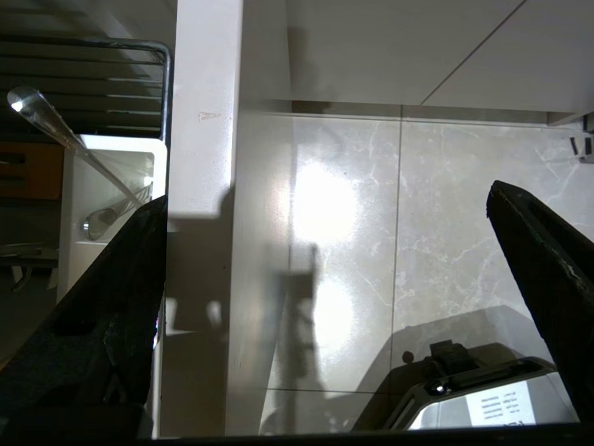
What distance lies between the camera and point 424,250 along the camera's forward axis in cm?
89.0

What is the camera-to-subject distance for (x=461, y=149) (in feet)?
2.894

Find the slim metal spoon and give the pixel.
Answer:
[61, 133]

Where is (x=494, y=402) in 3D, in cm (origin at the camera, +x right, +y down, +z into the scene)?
(31.2, 28.4, 62.6)

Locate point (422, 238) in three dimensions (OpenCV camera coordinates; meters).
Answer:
(0.276, 0.035, 0.889)

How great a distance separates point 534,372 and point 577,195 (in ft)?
1.516

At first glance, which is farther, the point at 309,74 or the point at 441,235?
the point at 441,235

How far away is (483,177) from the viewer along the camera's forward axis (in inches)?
34.83

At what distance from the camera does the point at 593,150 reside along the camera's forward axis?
0.852 meters

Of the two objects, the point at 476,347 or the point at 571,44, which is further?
the point at 476,347

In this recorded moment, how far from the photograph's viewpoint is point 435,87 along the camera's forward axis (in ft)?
2.222

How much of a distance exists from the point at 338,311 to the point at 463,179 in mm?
401

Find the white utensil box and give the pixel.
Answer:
(91,186)

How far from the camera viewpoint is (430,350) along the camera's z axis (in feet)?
2.885

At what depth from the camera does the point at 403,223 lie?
0.889 m

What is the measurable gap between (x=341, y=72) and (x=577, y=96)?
16.67 inches

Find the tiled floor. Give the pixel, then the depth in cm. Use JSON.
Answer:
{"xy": [463, 217], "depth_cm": 88.7}

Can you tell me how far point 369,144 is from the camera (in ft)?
2.902

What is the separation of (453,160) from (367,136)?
7.77 inches

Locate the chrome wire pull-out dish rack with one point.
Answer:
(154, 47)

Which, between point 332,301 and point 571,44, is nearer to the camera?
point 571,44
